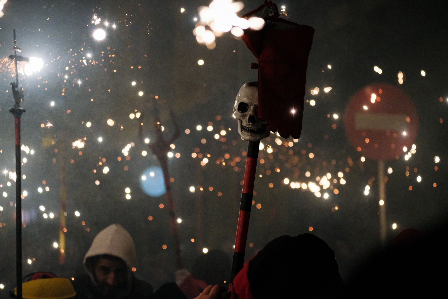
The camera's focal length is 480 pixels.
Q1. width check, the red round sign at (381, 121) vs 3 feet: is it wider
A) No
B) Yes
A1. A

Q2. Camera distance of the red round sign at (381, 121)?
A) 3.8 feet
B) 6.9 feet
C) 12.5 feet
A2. C

